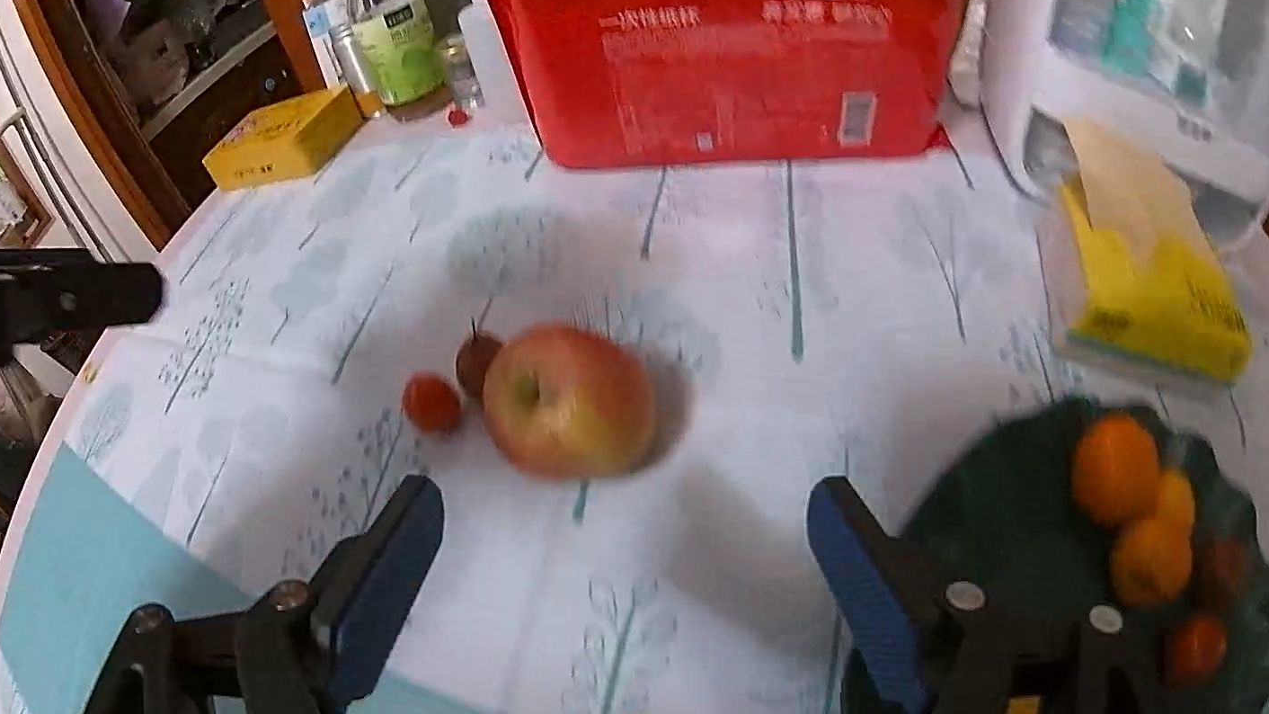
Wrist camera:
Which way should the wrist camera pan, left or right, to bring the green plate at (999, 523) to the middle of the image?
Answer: right
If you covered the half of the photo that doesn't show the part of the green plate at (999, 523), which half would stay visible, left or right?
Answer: right
